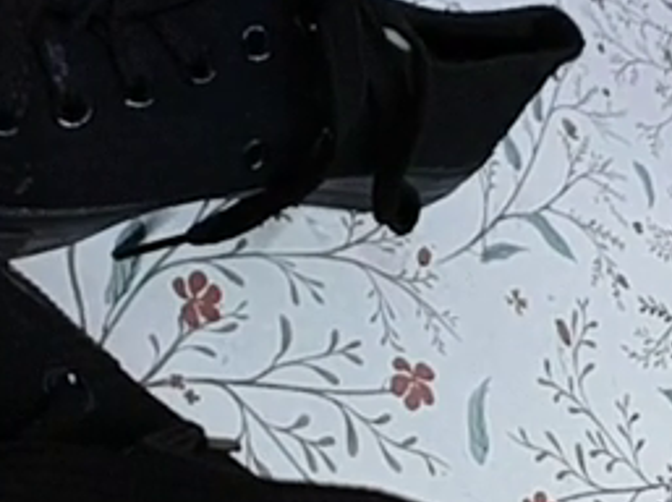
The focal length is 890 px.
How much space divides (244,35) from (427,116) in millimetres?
56

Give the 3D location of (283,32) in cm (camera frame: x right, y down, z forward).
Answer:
(-1.3, -5.2, 20.9)

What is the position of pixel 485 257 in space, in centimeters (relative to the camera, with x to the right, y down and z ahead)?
(5.3, 0.3, 31.7)

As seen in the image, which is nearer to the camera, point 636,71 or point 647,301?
point 647,301

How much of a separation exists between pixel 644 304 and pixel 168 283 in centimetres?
23.1

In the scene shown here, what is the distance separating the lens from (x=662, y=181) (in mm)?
443

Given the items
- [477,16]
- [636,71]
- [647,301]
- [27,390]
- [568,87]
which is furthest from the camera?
[636,71]

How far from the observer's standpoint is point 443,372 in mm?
276

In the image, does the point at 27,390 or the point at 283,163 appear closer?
the point at 27,390

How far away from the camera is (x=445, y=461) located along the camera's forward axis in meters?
0.260

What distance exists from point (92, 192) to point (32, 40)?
0.111 ft

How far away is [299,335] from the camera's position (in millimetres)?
247

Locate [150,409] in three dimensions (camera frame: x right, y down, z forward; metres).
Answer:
(-0.032, 0.027, 0.150)

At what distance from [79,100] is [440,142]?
0.108 m

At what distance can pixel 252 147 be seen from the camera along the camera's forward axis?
208 millimetres

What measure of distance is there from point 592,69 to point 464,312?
8.37 inches

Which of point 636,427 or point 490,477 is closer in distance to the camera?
point 490,477

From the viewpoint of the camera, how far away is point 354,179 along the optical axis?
233 millimetres

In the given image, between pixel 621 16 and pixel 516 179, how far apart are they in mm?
220

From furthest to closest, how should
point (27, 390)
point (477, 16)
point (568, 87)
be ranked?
point (568, 87) > point (477, 16) > point (27, 390)

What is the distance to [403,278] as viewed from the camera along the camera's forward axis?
11.16 inches

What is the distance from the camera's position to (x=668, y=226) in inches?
16.72

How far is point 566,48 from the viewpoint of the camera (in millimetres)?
263
